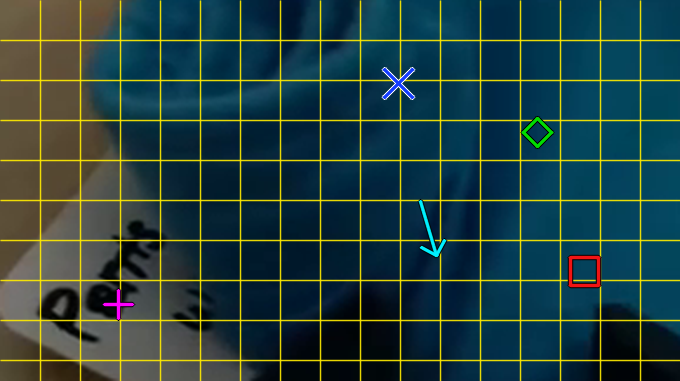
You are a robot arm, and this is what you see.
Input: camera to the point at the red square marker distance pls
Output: 10.7 cm
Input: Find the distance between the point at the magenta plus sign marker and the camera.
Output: 9.2 cm
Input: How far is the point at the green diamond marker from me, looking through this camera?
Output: 11.8 cm
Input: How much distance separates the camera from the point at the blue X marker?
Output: 8.3 cm
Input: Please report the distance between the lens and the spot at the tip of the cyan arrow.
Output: 9.9 cm
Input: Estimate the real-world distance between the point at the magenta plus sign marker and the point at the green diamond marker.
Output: 6.6 cm
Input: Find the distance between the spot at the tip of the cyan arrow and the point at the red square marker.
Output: 2.4 cm
